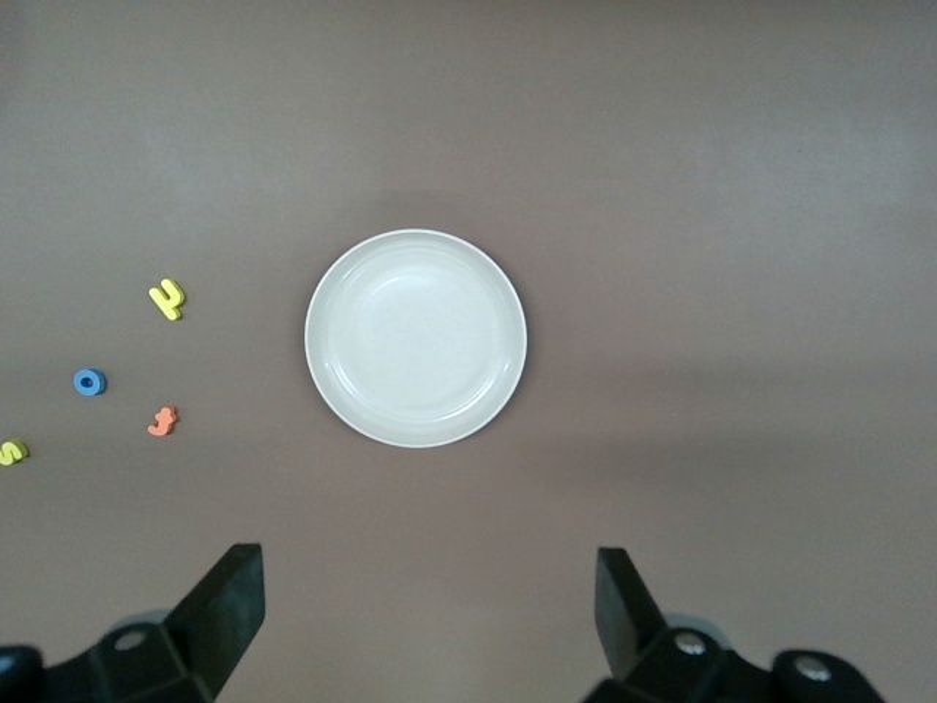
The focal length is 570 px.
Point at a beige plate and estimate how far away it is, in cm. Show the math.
Position in the image: (417, 337)
Edge pixels: (305, 338), (527, 338)
Size in the image = 527 - 305 = 222 px
True size ~ 20.0 cm
Depth = focal length * true size / size in the image = 570 * 20.0 / 222 = 51.4 cm
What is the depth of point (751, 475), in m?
0.56
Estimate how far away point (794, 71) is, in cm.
49.4
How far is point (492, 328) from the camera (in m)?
0.52
